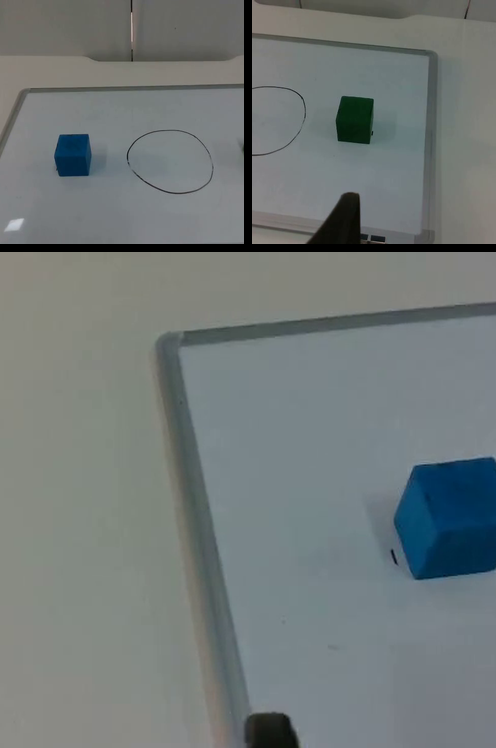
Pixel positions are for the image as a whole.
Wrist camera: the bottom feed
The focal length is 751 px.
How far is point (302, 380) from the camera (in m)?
0.564
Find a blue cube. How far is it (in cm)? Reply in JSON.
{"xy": [458, 518], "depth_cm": 41.3}
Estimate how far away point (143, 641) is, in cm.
43.0
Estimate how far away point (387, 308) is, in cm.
62.1
